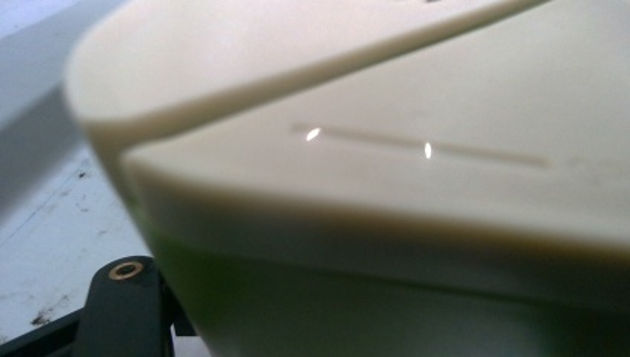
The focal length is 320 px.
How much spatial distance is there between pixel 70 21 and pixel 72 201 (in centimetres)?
21.1

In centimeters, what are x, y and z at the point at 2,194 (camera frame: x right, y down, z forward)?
(-15.7, 0.8, 16.1)

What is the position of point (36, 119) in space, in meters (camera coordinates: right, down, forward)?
(-0.172, -0.036, 0.197)

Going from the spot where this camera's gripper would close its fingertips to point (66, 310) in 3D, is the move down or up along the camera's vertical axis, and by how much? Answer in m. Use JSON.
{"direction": "down", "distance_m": 0.045}

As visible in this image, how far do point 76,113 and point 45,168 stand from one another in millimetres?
44

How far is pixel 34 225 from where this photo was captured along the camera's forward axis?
151 mm

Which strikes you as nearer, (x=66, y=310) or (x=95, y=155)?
(x=66, y=310)

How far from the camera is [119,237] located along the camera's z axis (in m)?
0.152

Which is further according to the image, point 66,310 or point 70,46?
point 70,46

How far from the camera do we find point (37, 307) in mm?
129

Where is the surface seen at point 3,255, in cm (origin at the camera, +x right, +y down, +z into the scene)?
(-13.7, 3.4, 14.1)

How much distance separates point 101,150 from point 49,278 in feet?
0.237

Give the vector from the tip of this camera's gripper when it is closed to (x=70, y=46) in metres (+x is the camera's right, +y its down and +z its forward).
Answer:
(-0.203, -0.112, 0.140)

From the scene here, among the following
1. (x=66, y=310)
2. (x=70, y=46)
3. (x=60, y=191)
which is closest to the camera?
(x=66, y=310)

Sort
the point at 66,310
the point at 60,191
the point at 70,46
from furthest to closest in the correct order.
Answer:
1. the point at 70,46
2. the point at 60,191
3. the point at 66,310

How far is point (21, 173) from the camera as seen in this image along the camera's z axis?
0.558 feet

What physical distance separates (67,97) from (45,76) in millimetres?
38

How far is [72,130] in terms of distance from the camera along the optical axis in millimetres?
194

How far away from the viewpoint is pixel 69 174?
172mm

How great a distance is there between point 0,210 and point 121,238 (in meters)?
0.062

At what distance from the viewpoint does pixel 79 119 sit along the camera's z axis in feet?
0.640

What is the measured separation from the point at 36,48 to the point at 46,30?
3.0 centimetres

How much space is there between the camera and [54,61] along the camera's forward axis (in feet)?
0.783

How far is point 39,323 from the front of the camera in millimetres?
125

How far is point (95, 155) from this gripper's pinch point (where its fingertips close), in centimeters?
15.1
